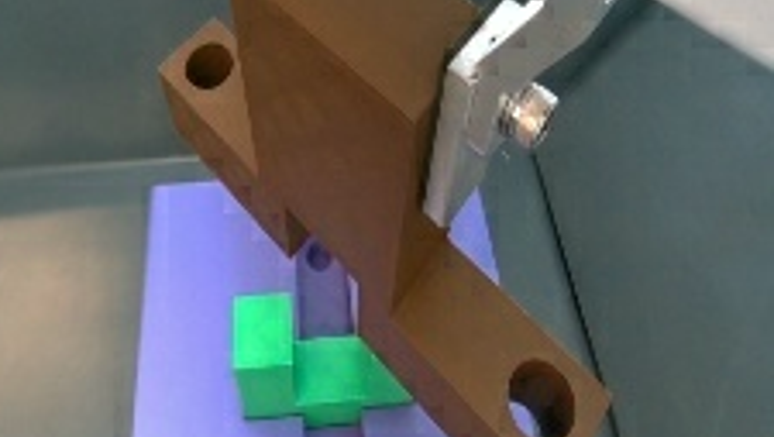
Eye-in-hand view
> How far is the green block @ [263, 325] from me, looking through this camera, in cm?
27.3
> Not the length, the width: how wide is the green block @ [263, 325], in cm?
2.7
